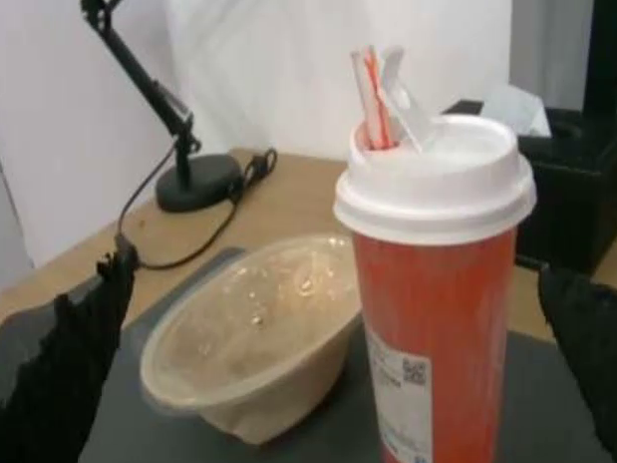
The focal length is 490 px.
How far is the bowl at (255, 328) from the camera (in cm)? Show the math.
Physical size ≈ 13.7 cm
Edge pixels: (216, 273), (312, 408)
Size in pixels = √((312 − 216)² + (408 − 273)²) = 166 px
Depth = focal length × physical size ÷ size in pixels = 490 × 13.7 ÷ 166 = 40.4 cm
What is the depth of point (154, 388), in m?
0.33
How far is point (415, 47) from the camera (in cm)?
68.5
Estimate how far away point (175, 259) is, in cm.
64.3
